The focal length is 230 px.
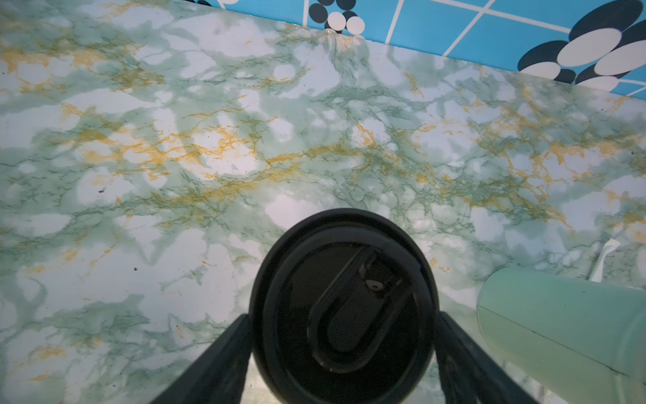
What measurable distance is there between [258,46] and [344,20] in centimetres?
11.8

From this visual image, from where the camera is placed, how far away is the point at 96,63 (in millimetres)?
274

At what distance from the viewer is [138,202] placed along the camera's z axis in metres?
0.256

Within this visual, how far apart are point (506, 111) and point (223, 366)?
41.7cm

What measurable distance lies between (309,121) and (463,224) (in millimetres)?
236

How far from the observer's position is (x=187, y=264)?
0.253 m

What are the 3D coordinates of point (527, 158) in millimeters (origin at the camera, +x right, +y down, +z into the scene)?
(270, -52, 318)

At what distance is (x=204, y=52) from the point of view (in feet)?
0.957

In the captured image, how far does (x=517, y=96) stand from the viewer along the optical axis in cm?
33.4

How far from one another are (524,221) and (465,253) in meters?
0.096

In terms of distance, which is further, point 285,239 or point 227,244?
point 227,244

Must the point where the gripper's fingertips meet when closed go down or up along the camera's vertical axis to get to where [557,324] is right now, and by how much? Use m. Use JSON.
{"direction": "down", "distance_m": 0.049}

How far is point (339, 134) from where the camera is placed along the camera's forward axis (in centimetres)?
29.4

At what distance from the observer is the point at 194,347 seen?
0.795 ft

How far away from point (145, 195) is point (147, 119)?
8.7 cm

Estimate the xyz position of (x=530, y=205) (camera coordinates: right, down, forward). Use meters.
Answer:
(0.265, 0.010, 0.308)

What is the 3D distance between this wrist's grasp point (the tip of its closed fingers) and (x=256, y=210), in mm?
201

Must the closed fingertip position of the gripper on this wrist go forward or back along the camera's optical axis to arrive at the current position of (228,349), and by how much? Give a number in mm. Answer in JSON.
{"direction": "back", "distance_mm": 20}

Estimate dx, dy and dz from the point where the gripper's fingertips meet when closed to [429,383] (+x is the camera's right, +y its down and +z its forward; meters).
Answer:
(0.107, 0.149, 0.165)

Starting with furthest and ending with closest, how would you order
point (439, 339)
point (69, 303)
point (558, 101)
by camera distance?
point (558, 101) > point (69, 303) > point (439, 339)

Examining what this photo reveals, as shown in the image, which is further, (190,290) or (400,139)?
(400,139)

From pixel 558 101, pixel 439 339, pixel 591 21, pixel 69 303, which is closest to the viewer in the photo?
pixel 439 339

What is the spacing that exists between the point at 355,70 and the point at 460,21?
0.140 metres

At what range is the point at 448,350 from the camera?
8.2 centimetres

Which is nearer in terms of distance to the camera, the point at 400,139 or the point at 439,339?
the point at 439,339

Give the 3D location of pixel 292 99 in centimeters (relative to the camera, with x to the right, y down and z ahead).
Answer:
(-5.7, -12.0, 29.4)

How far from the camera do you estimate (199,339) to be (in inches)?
9.60
